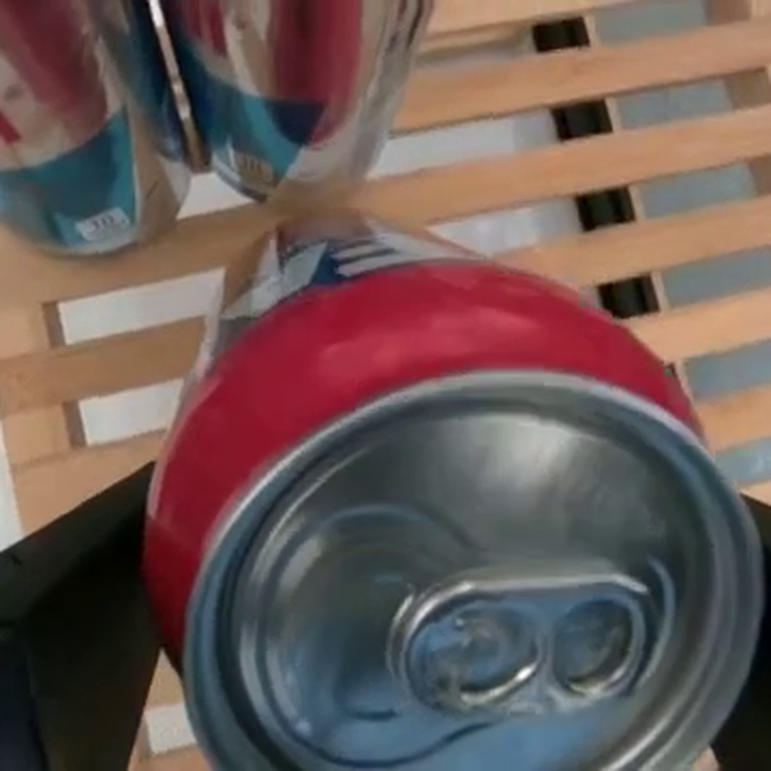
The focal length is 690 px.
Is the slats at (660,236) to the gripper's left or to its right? Right
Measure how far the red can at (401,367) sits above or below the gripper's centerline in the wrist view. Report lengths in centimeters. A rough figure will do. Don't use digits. Up three centimetres
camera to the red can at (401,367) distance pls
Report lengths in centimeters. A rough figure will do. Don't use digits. Seven centimetres
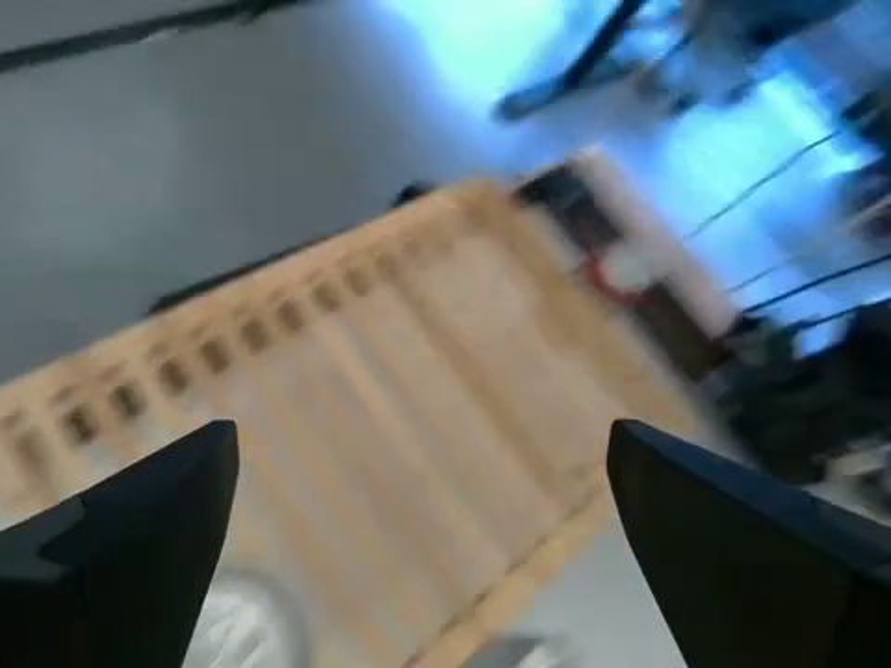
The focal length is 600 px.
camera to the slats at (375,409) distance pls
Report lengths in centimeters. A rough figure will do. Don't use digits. Thirty-seven centimetres
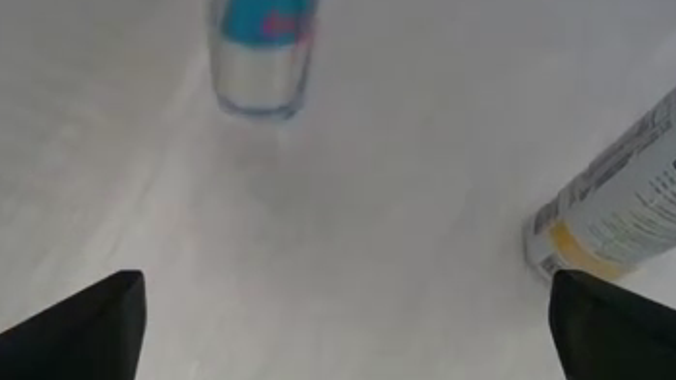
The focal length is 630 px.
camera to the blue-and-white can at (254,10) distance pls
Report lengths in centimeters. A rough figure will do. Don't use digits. Twenty-five centimetres
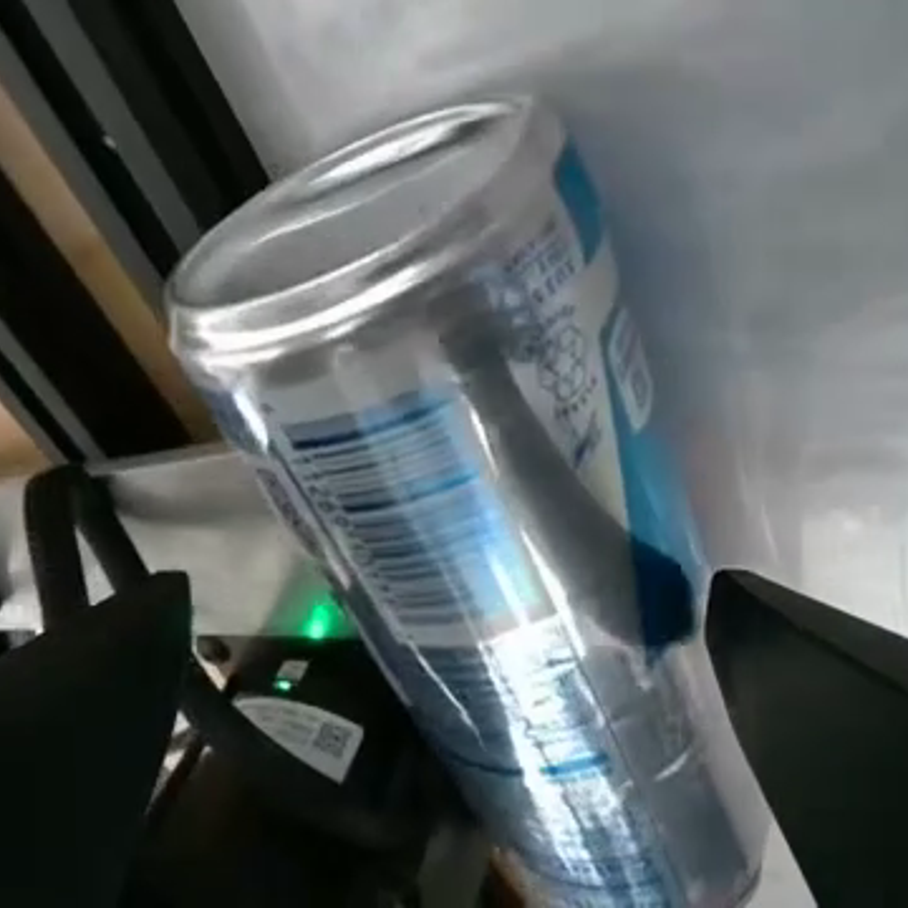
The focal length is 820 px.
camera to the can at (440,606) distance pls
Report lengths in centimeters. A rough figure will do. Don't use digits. Ten centimetres
